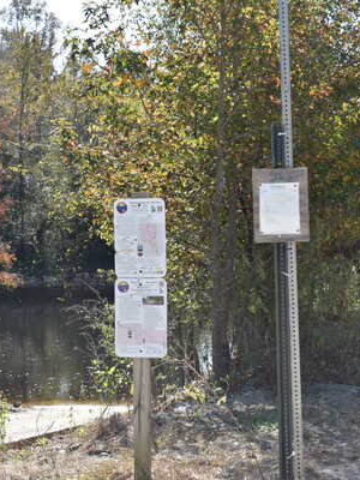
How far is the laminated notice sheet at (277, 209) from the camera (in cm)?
514.8
